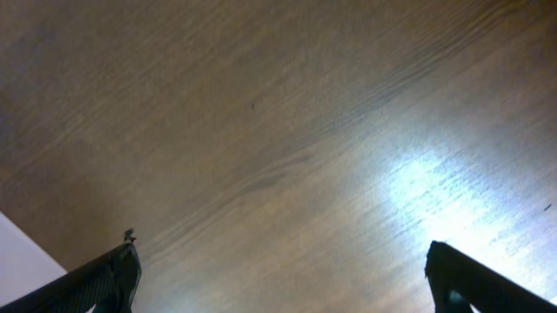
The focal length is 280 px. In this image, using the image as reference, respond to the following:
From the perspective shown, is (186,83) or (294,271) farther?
(294,271)

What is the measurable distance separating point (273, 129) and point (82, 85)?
20.7 cm

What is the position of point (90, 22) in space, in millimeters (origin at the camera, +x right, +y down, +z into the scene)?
(-187, -134, 281)

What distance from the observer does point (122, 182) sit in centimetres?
32.0

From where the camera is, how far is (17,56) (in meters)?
0.284

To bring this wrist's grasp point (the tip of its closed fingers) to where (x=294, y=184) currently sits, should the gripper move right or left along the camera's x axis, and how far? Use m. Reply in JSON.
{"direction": "right", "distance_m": 0.022}

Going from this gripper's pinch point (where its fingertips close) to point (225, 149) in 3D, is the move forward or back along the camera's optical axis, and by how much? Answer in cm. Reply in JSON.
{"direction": "forward", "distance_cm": 22.4}

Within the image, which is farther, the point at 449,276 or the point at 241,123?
the point at 241,123

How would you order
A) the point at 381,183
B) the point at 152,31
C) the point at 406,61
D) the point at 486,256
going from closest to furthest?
1. the point at 152,31
2. the point at 406,61
3. the point at 381,183
4. the point at 486,256

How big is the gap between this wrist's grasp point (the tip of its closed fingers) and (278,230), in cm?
25.8

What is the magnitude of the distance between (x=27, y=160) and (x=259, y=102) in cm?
26.4

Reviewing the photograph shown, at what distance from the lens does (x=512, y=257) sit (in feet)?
1.244

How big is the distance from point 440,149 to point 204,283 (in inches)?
13.15

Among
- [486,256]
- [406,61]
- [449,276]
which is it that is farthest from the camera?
[486,256]

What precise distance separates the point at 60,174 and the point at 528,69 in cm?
54.3

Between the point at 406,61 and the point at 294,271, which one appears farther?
the point at 294,271

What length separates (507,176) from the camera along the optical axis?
349 mm

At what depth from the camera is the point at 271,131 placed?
1.042 ft

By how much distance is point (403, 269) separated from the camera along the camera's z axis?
37.2cm

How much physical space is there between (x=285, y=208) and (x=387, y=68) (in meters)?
0.197

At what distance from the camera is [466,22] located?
303 millimetres

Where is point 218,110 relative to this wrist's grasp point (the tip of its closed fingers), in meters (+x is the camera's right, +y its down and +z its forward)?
(-0.062, -0.084, 0.214)

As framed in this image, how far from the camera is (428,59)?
1.015ft

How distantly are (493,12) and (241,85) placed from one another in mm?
283

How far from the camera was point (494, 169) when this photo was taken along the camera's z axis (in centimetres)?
34.6

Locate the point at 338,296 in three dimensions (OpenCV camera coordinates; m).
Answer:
(0.083, 0.189, 0.375)

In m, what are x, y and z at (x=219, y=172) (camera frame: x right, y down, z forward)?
(-0.065, 0.020, 0.325)
